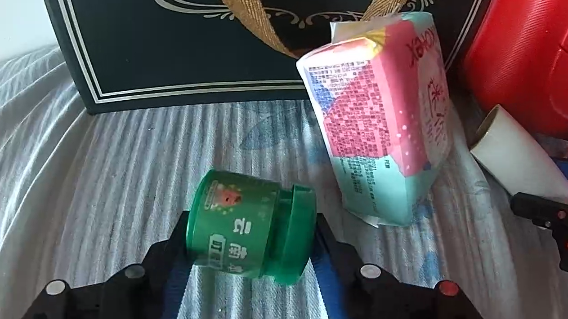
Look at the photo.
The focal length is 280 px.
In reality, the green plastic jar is 45 mm wide.
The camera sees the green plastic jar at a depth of 91 mm.
